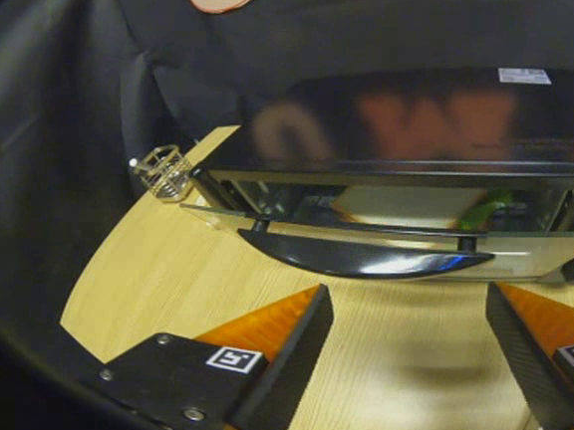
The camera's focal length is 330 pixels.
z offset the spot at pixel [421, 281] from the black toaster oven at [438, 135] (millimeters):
118
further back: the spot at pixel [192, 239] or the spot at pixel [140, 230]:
spot at pixel [140, 230]
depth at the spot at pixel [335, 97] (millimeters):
301
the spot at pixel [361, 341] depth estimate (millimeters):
305
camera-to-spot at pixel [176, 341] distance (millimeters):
99
